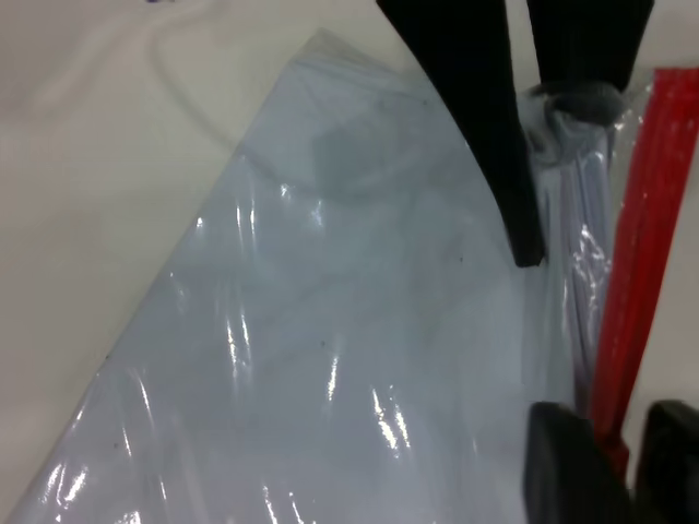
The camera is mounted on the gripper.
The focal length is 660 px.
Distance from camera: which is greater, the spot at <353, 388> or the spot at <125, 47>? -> The spot at <125, 47>
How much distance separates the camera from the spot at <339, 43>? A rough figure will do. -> 0.29 metres
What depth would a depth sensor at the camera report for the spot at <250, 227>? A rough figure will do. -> 0.28 metres
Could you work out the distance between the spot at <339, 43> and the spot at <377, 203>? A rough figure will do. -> 0.08 metres
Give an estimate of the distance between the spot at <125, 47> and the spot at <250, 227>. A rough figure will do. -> 0.11 metres
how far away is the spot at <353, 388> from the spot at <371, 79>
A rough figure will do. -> 0.13 metres
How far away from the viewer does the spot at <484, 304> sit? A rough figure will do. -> 0.25 metres
